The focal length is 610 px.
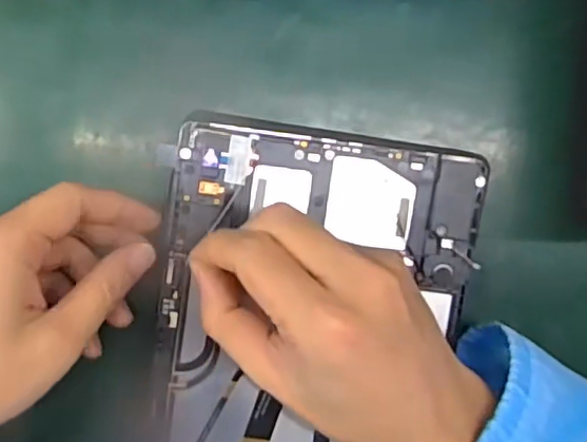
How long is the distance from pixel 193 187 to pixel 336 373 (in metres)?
0.12

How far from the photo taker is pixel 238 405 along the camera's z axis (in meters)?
0.31

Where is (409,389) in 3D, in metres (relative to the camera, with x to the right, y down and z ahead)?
(0.045, 0.067, 0.250)

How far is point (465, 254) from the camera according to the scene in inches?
12.44

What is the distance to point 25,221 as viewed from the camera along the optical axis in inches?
9.78

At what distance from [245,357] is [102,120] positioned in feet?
0.47

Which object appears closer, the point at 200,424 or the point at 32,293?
the point at 32,293

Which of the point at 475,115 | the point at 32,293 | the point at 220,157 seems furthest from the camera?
the point at 475,115

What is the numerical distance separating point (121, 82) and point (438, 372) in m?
0.21

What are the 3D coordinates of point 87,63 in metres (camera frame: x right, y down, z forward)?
(-0.108, -0.082, 0.313)

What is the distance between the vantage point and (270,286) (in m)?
0.24

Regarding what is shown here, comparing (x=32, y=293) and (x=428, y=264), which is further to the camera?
(x=428, y=264)

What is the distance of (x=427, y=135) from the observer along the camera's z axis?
0.34m

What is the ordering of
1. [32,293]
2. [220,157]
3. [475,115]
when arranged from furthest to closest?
1. [475,115]
2. [220,157]
3. [32,293]

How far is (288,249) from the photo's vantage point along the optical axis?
24.4cm

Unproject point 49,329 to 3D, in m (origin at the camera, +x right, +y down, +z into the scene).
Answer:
(-0.103, 0.046, 0.246)

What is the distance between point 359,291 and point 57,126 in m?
0.18

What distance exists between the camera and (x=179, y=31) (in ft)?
1.03

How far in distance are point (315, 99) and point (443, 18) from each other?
0.271ft

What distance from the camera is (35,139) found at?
0.31 m

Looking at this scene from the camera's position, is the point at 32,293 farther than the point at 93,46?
No

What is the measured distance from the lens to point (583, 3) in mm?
344

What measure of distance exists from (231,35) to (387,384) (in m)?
0.19
